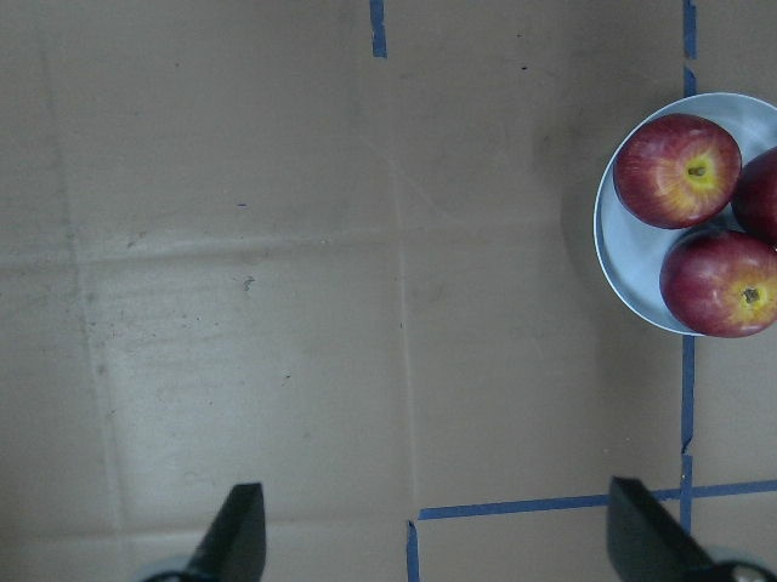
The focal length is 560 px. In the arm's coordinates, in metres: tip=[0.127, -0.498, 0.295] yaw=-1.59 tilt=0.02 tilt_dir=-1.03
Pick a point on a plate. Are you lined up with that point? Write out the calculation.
Plate: at (612, 260)
Going straight down, the gripper lands at: (402, 332)
Gap right in the picture ≈ 0.166 m
Gap up in the picture ≈ 0.056 m
Picture right, in the arm's axes = (cos(yaw), sin(yaw)) = (cos(-1.59), sin(-1.59)) = (-0.019, -1.000)
Picture up, in the arm's axes = (-sin(yaw), cos(yaw)) = (1.000, -0.019)
Move = gap right × picture right + gap up × picture up = 0.166 × (-0.019, -1.000) + 0.056 × (1.000, -0.019) = (0.053, -0.167) m
Goal = tip + move = (0.127, -0.498) + (0.053, -0.167) = (0.180, -0.665) m
Distance to move = √(0.053² + (-0.167)²) = 0.175 m
Lined up (within 0.02 m)? 0.175 ≥ 0.02, so no
